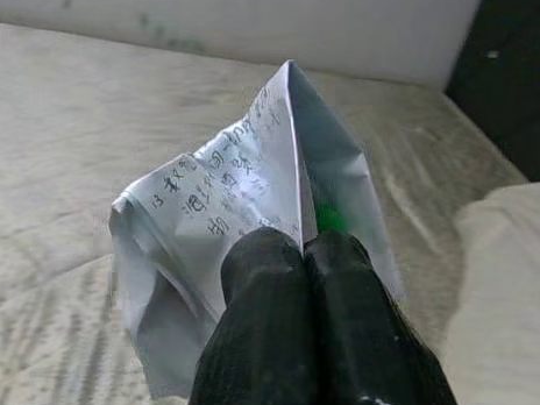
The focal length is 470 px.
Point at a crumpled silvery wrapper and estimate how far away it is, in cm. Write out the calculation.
Location: (226, 206)
Opposite edges: (118, 285), (366, 168)
Size in pixels = sqrt((366 - 118)^2 + (285 - 168)^2) = 274 px
Actual size: about 8.0 cm
Depth = focal length * actual size / size in pixels = 470 * 8.0 / 274 = 13.7 cm
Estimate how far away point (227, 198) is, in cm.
13.2
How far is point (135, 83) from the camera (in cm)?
99.0
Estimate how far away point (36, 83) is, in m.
0.914
